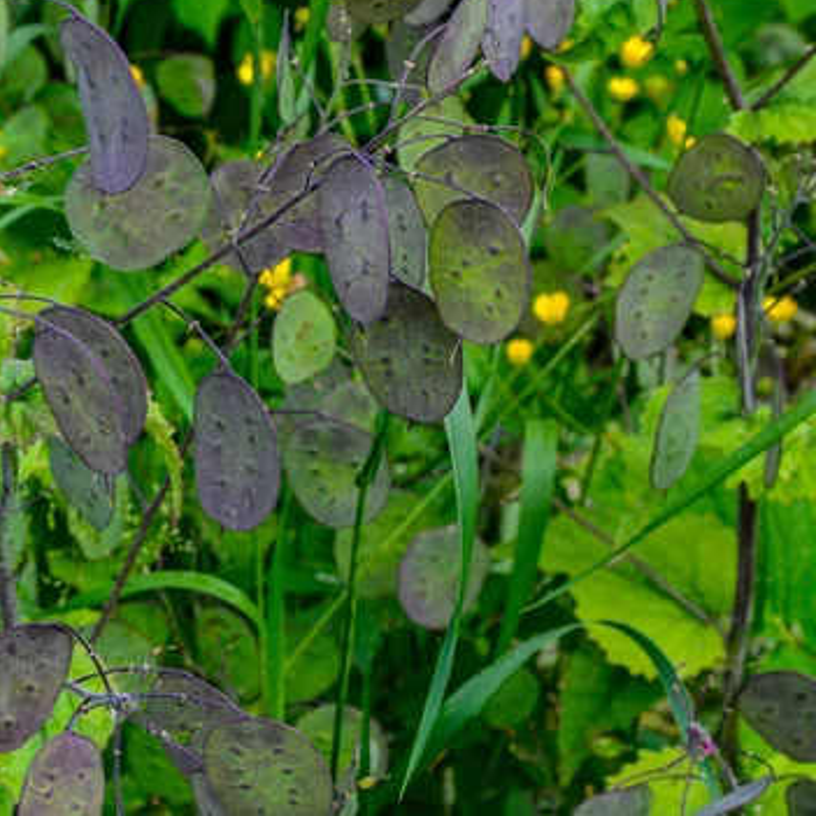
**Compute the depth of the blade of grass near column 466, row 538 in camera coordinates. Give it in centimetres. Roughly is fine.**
~61 cm

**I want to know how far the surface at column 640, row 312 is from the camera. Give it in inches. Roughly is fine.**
~28 in

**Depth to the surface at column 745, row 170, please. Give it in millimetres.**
~696 mm

